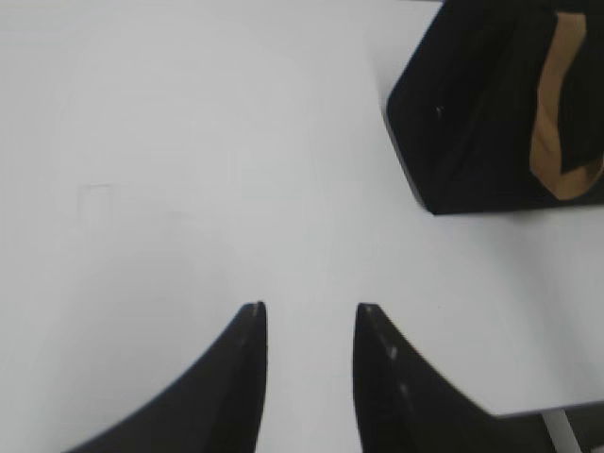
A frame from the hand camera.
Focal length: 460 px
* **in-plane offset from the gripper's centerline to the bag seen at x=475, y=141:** Right 4.7 inches and up 0.1 inches.
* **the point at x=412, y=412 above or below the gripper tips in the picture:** Below.
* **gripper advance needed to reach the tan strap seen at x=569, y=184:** 9.4 inches.
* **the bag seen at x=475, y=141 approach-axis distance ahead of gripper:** 9.2 inches.
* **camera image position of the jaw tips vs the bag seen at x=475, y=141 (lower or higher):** Lower.
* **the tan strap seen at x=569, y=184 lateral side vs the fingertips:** Right.
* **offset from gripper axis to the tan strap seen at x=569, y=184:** Right 7.7 inches and down 1.2 inches.
